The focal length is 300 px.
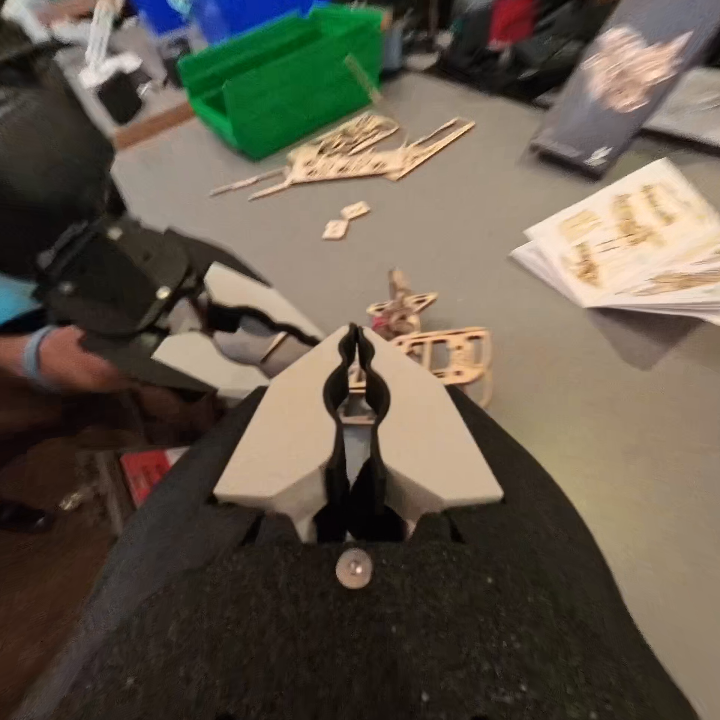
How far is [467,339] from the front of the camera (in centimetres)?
17.8

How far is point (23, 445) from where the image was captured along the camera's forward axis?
0.204 meters

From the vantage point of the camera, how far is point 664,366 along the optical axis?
23.0 cm

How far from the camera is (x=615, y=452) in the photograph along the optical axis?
20.6 centimetres

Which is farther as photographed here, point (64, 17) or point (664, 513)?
point (64, 17)

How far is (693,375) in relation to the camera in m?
0.224

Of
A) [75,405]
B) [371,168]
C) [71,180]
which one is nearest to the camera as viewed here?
[71,180]

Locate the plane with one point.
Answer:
[444,354]

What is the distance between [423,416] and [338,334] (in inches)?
2.11

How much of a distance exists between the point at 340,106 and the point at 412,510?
0.658 metres

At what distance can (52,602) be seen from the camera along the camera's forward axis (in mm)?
157

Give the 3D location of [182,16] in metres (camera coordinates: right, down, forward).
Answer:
(-0.631, -1.221, 1.073)

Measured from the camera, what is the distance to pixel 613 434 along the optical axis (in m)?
0.212

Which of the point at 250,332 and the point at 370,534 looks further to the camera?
the point at 250,332

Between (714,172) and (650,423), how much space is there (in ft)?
1.079

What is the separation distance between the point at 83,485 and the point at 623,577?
34.1 cm

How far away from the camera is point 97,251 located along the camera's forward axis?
0.554 ft

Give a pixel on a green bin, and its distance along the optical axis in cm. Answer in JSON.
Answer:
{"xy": [280, 89], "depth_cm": 45.2}

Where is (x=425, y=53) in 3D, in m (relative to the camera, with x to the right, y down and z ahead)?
(0.137, -0.645, 0.634)

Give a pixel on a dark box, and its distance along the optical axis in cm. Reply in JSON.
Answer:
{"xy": [615, 86], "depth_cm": 31.5}
